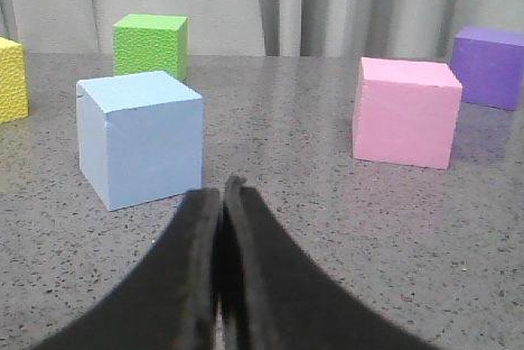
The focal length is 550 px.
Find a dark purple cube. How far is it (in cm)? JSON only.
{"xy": [489, 58], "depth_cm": 49.3}
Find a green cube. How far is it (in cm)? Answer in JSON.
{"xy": [150, 42], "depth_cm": 49.9}
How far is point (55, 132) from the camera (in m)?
0.415
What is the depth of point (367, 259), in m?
0.277
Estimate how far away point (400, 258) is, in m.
0.278
